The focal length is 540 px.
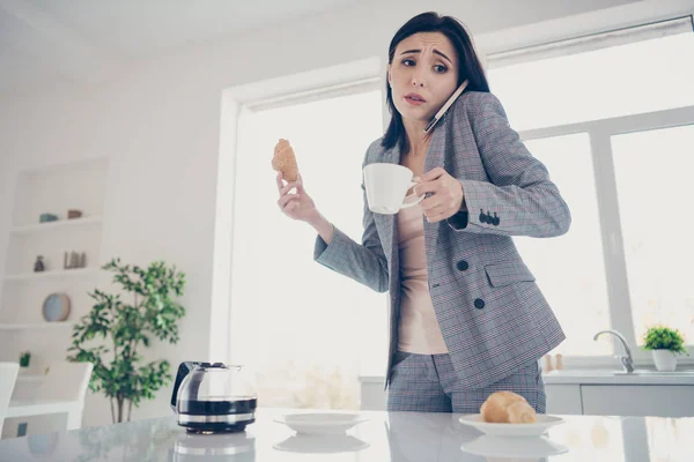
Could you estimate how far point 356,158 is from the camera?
3557mm

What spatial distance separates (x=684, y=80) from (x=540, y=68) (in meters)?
0.75

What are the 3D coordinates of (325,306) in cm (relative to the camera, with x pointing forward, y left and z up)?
(339, 13, -48)

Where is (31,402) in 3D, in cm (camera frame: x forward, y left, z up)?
(247, 145, -79)

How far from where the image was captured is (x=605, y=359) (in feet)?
9.09

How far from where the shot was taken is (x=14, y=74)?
436 centimetres

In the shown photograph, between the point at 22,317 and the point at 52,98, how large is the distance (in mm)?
1842

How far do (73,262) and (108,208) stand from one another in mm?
559

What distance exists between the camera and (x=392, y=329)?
116 cm

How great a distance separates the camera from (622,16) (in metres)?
2.94

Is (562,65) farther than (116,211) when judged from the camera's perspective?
No

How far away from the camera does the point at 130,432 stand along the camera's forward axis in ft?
2.42

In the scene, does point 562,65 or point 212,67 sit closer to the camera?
point 562,65

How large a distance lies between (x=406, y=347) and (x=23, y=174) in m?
4.56

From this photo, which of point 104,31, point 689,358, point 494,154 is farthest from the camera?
point 104,31

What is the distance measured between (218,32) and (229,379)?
3484 mm

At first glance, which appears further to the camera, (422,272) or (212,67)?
(212,67)

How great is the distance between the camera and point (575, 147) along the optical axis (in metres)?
3.04

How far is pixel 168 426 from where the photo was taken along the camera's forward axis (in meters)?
0.82

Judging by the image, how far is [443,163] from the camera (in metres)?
1.15

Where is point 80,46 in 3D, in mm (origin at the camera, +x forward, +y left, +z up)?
(3951, 1960, 1356)

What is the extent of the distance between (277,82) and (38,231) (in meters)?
2.47

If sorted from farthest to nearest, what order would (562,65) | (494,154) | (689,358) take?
(562,65) > (689,358) > (494,154)
